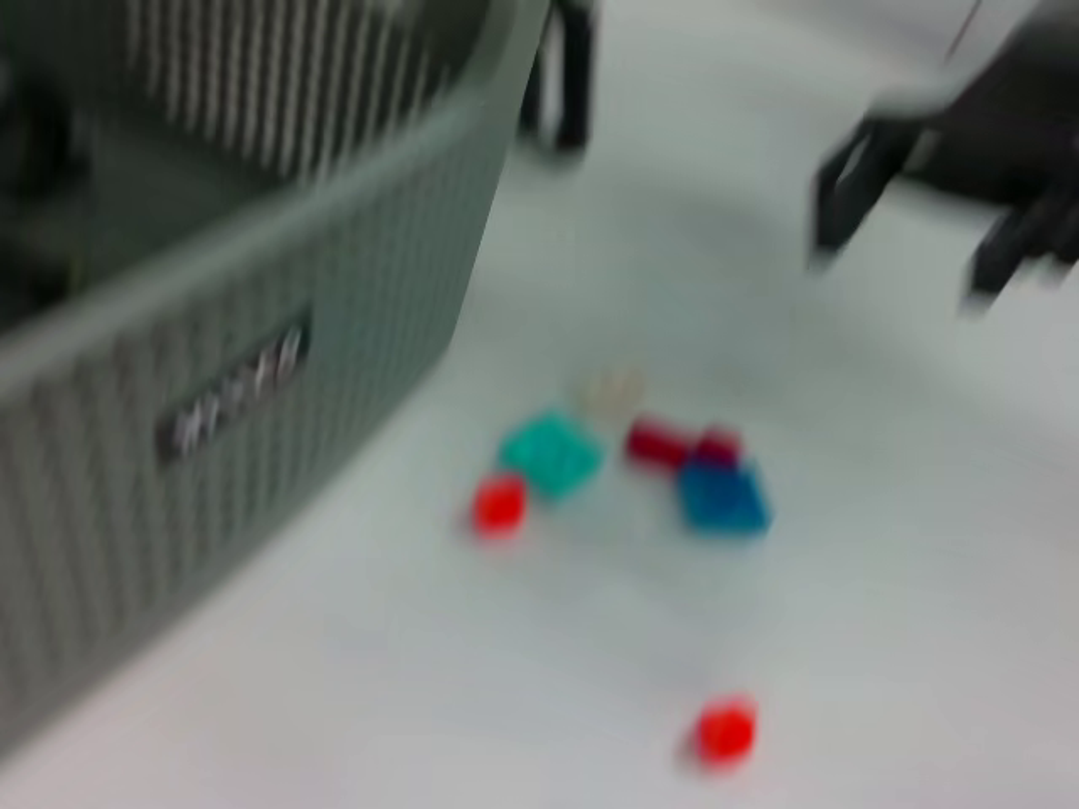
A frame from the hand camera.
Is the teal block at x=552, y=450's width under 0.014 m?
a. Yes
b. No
b
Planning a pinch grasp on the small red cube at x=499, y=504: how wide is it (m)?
0.020 m
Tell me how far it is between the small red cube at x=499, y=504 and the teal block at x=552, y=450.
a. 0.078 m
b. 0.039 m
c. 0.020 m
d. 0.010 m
b
